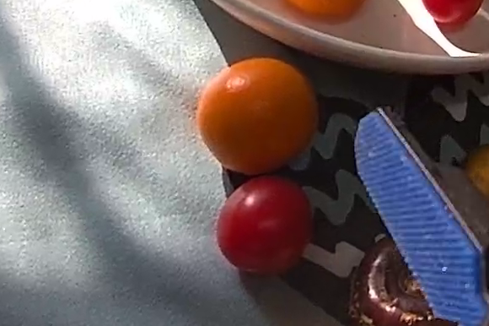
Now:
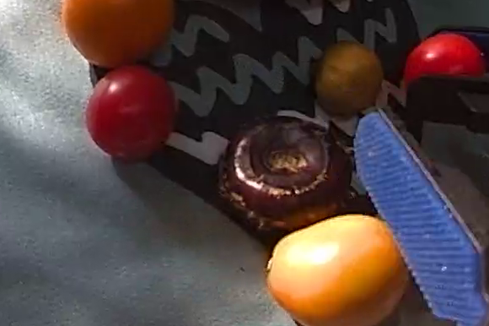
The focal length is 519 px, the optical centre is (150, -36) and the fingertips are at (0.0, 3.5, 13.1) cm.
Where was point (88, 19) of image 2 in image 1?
[227, 123]
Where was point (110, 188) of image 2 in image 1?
[235, 302]
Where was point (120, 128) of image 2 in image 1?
[254, 244]
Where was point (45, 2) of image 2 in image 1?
[178, 95]
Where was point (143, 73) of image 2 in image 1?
[282, 183]
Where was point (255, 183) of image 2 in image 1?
[388, 307]
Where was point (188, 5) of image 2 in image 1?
[330, 103]
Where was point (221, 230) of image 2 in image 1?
out of view
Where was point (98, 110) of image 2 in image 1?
[231, 223]
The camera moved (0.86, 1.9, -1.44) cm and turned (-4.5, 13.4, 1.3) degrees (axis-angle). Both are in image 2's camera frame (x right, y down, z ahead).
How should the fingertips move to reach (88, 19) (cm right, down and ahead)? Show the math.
Same point in image 1: (227, 123)
Lens distortion: too large to triangulate
Depth by eye: about 17.2 cm
Right of the camera = (x - centre x) * depth / focal length = (88 - 150) * 17.2 / 519 = -2.1 cm
Down from the camera = (y - centre y) * depth / focal length = (19 - (-36)) * 17.2 / 519 = 1.8 cm
From the fingertips = (right, down, depth) - fingertips = (-2.1, 1.8, 17.2) - (0.0, 3.5, 13.1) = (-2.1, -1.7, 4.1) cm
If I closed now, would that point be between the fingertips? no
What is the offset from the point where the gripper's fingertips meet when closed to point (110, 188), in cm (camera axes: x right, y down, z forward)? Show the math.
Same point in image 1: (235, 302)
Lens distortion: too large to triangulate
Depth by eye: about 15.7 cm
Right of the camera: about -1.3 cm
Down from the camera: about 7.3 cm
From the fingertips = (right, down, depth) - fingertips = (-1.3, 7.3, 15.7) - (0.0, 3.5, 13.1) = (-1.3, 3.8, 2.6) cm
If I closed now, would that point be between the fingertips? no
